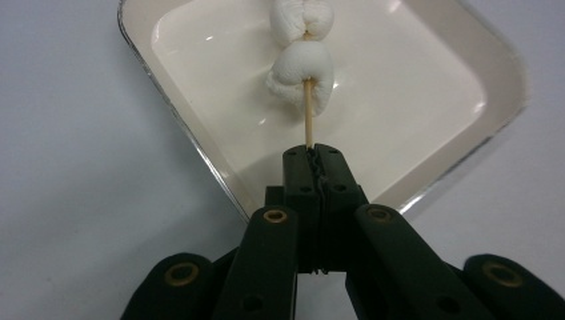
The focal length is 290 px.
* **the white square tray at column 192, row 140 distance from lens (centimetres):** 11
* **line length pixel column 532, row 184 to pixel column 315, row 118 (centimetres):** 11
